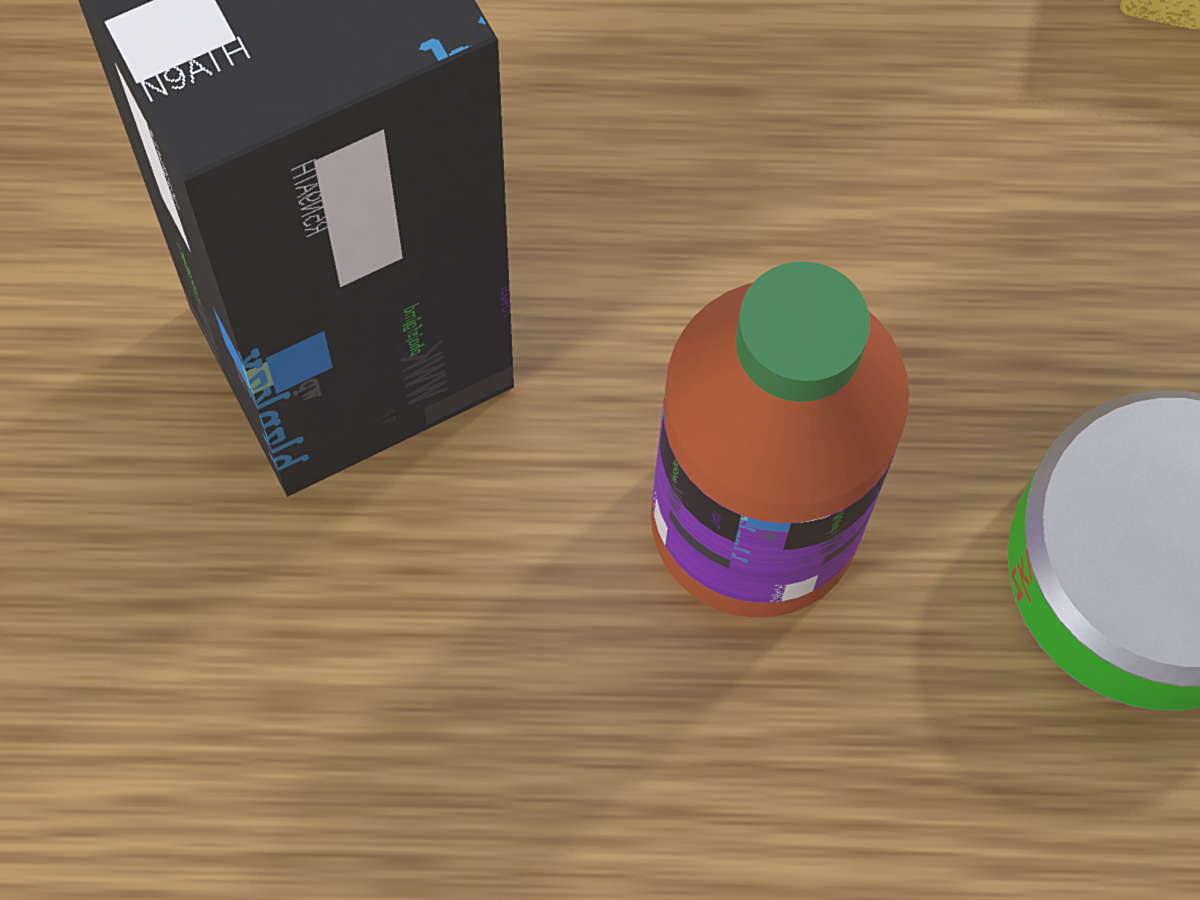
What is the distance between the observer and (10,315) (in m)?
0.680

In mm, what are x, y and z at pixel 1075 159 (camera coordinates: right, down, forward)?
(145, -88, 704)

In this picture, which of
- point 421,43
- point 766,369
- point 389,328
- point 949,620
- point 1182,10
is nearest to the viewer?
point 421,43

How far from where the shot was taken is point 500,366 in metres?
0.654

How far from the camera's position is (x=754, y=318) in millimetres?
532

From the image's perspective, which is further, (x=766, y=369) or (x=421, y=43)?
(x=766, y=369)

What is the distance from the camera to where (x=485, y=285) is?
23.59 inches

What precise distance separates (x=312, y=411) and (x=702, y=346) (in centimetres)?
11.6

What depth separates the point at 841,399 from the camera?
21.48 inches

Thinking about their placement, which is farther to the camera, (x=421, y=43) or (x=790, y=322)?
(x=790, y=322)

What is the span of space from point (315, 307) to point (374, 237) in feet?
0.092

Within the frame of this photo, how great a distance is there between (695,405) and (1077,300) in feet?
0.582

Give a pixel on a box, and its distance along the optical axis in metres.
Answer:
[326,207], 0.518 metres

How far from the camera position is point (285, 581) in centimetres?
65.2

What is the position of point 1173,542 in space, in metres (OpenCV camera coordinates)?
(0.155, 0.025, 0.624)

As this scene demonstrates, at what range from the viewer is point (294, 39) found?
489mm

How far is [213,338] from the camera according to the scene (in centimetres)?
63.9

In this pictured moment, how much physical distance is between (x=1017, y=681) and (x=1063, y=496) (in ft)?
0.183
